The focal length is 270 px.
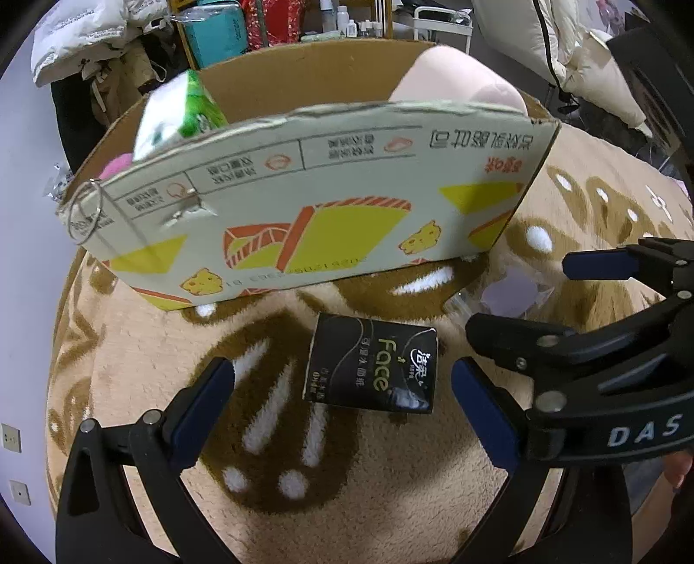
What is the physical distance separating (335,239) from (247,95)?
151 millimetres

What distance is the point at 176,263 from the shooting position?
11.7 centimetres

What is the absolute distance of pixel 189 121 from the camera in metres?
0.067

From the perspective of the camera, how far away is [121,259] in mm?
102

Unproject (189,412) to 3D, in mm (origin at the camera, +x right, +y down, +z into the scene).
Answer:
(-50, 42, 69)

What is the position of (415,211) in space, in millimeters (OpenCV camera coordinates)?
(34, -34, 121)

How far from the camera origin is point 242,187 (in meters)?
0.089

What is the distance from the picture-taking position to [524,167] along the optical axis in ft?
0.335

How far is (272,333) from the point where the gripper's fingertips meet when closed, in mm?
49

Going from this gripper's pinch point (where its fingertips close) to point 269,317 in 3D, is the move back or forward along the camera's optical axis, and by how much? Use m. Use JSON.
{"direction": "forward", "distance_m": 0.028}

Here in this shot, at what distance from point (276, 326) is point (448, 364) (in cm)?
10.5

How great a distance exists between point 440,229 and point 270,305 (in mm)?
110

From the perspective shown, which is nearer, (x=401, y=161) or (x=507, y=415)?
(x=507, y=415)

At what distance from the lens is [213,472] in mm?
115

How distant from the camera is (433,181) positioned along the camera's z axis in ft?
0.345

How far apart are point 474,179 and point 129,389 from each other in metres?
0.254

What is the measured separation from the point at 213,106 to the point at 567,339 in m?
0.161

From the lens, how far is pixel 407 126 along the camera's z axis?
0.079m

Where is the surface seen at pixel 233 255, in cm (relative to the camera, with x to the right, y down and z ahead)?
(-5.3, -1.4, 12.3)

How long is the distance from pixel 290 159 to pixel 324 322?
8.4cm

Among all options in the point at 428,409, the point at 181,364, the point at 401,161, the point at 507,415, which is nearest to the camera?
the point at 507,415

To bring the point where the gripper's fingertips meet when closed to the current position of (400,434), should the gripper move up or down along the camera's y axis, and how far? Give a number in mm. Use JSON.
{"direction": "down", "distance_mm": 47}

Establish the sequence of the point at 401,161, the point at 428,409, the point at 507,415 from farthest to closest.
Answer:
1. the point at 428,409
2. the point at 401,161
3. the point at 507,415

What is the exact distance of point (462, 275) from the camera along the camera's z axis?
169 mm

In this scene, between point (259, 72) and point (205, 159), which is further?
point (259, 72)

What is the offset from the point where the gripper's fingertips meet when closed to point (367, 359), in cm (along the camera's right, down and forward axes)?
(1.2, 0.3, -0.3)

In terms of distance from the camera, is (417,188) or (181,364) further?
(181,364)
